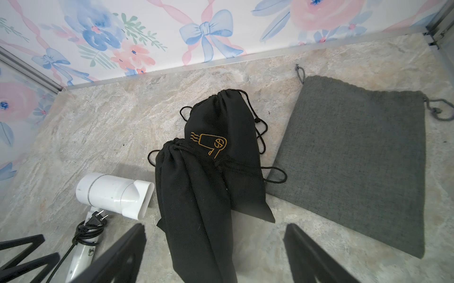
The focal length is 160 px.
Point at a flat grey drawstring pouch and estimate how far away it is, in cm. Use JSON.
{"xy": [355, 157], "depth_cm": 27.4}
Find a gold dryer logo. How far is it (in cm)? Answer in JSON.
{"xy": [218, 143], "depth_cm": 29.3}
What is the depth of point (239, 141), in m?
0.273
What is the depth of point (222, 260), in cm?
22.9
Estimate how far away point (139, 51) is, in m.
0.458
